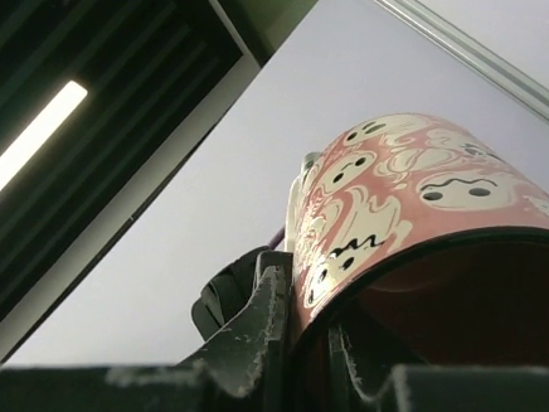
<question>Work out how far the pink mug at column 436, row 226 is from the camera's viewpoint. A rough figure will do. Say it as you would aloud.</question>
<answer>Ten centimetres</answer>
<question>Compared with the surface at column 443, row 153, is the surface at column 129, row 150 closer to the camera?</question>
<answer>No</answer>
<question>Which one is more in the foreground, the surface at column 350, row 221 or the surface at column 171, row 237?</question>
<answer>The surface at column 350, row 221</answer>
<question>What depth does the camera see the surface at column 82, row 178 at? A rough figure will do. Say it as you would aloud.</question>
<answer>Three hundred six centimetres</answer>
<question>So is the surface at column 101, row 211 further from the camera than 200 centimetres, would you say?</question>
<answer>Yes</answer>
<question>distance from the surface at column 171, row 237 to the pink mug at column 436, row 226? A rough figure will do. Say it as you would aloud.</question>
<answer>Eighty-two centimetres</answer>
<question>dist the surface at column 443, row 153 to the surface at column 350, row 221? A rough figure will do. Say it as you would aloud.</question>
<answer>Three centimetres</answer>
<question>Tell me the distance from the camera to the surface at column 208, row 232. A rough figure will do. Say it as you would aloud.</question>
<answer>Eighty-six centimetres</answer>
